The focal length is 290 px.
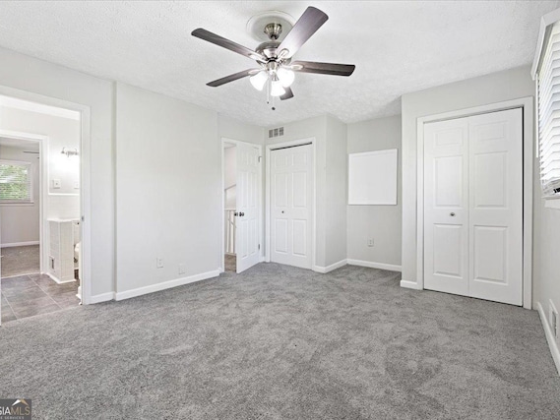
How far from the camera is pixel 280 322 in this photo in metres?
2.63

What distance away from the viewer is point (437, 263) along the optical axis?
3.45m

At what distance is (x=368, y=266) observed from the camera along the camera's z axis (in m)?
4.85

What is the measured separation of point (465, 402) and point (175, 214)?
11.2 feet

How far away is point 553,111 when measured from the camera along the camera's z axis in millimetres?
1874

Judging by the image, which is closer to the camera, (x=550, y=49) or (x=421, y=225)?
(x=550, y=49)

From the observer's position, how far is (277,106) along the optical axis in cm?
408

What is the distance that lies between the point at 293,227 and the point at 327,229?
59cm

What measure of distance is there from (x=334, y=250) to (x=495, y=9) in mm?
3497

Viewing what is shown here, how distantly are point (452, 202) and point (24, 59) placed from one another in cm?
459

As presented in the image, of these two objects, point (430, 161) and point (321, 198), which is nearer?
point (430, 161)

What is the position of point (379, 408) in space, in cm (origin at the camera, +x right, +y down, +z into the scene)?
(53, 105, 152)

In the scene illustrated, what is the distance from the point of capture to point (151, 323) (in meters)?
2.63

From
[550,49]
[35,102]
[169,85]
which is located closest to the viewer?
[550,49]

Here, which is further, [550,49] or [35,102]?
[35,102]

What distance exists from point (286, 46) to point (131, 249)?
276 centimetres

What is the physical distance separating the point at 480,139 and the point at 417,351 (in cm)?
242

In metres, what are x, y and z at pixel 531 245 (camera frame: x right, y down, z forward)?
(2.55, 0.36, 2.89)

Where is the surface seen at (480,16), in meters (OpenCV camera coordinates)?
(1.46, -1.41, 2.08)

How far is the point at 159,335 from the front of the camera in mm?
2372

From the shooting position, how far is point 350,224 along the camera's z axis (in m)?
5.09

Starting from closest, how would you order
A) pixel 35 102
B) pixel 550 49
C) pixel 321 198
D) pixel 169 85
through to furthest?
1. pixel 550 49
2. pixel 35 102
3. pixel 169 85
4. pixel 321 198

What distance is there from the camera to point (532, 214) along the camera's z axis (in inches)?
113
